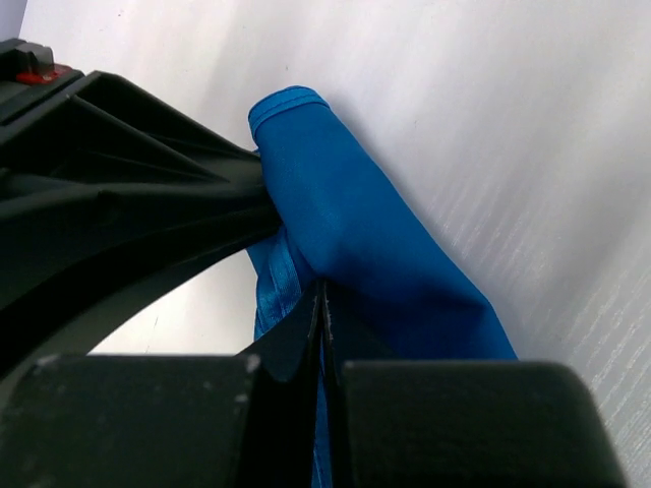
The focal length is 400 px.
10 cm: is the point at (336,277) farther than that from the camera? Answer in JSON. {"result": true}
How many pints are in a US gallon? Eight pints.
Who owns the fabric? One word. Unknown.
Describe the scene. A black gripper is close to a piece of blue fabric with stitched edges, and one of its fingers touches the fabric. The fabric lies on a pale, whitish surface with a faint streaky grain. Another dark part of the gripper fills the bottom of the view.
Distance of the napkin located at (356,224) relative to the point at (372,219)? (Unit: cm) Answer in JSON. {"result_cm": 0.6}
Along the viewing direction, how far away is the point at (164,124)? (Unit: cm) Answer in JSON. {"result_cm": 14.0}
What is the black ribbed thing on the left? It looks like a finger of the gripper.
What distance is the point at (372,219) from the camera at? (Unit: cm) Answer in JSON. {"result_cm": 12.6}
